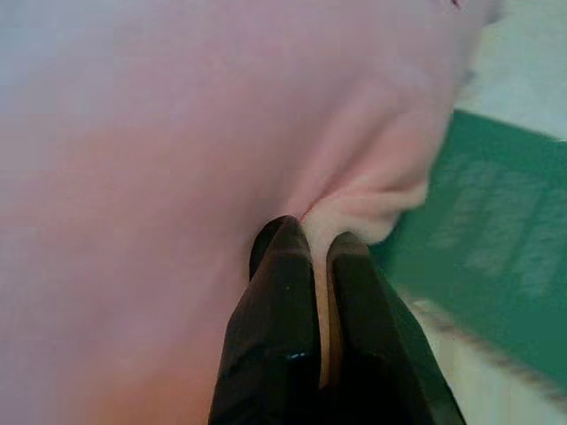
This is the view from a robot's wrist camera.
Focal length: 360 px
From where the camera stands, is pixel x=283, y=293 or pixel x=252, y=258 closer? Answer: Pixel x=283, y=293
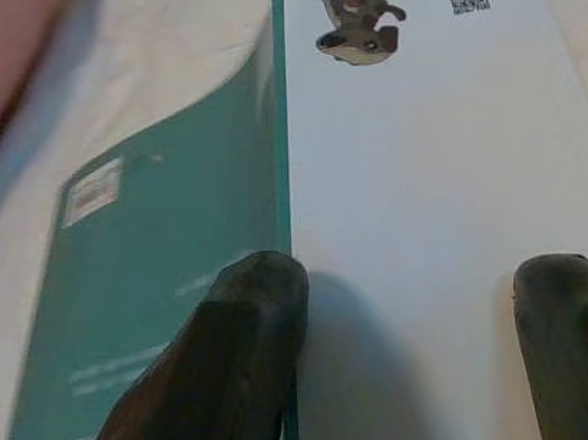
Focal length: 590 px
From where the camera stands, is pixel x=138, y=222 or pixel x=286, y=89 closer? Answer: Pixel x=286, y=89
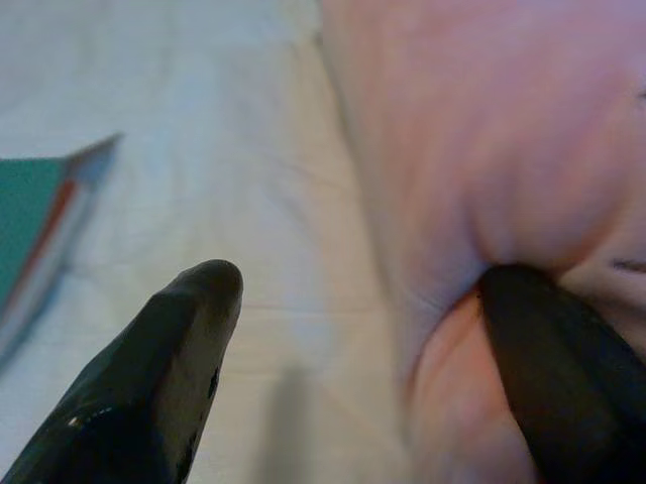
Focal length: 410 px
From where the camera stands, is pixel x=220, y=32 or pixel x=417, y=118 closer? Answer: Pixel x=417, y=118
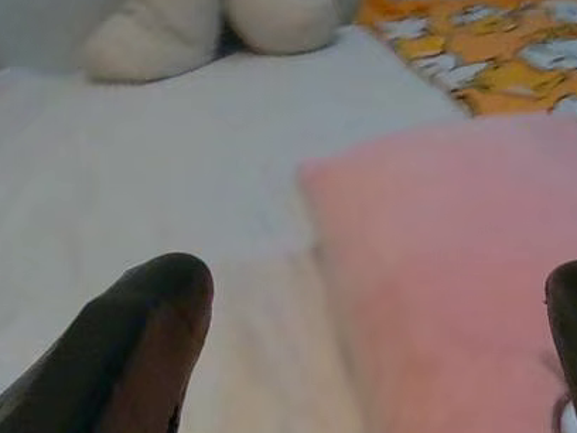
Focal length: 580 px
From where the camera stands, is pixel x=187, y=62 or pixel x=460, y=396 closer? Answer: Pixel x=460, y=396
